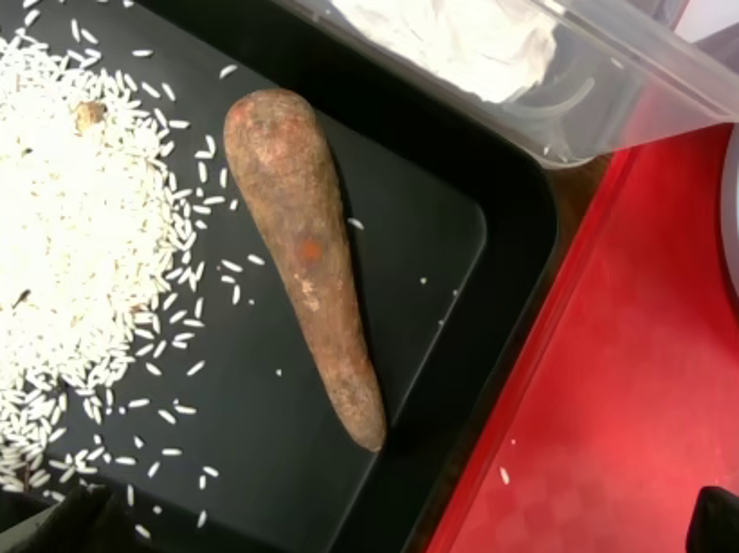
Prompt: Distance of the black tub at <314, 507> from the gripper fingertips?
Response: About 131 mm.

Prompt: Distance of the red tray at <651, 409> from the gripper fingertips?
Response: About 180 mm.

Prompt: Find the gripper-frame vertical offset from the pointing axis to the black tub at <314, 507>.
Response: Down by 87 mm.

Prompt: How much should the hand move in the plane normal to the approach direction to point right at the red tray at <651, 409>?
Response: Right by 102 mm / down by 72 mm.

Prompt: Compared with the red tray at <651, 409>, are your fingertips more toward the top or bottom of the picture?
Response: Bottom.

